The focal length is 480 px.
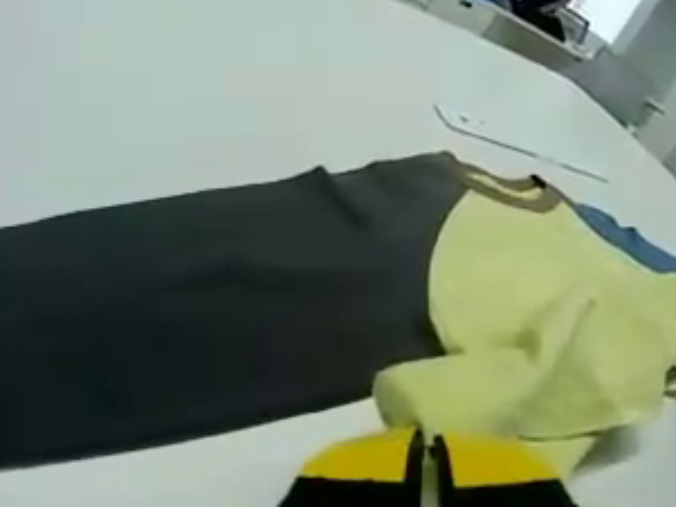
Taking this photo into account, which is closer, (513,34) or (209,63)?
(209,63)

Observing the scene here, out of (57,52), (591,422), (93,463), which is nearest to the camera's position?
(93,463)

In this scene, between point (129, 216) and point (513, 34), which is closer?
point (129, 216)

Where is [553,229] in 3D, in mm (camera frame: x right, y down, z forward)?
(179, -19, 367)

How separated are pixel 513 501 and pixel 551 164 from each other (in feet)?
1.716

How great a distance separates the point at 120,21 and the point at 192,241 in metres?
0.305

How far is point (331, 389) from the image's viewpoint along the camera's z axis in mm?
195

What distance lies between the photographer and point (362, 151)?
364 mm

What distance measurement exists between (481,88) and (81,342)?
2.088 ft

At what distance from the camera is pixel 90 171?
0.775 ft

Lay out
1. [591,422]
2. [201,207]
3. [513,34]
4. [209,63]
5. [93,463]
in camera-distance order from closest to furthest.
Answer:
1. [93,463]
2. [591,422]
3. [201,207]
4. [209,63]
5. [513,34]

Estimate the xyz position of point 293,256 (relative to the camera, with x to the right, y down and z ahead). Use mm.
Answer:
(-23, 2, 245)

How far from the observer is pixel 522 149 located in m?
0.515

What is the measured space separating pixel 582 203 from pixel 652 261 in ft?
0.340

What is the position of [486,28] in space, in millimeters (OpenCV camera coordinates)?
(781, -1250, 2306)

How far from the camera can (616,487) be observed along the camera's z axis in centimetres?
19.4

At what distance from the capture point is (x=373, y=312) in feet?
0.775

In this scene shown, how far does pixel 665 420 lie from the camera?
0.806 ft

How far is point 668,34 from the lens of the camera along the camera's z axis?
321.2cm

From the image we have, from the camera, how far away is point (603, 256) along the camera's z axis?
1.214ft

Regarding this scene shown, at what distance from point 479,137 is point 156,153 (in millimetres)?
349

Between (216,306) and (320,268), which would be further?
(320,268)

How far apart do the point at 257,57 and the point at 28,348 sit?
358 mm
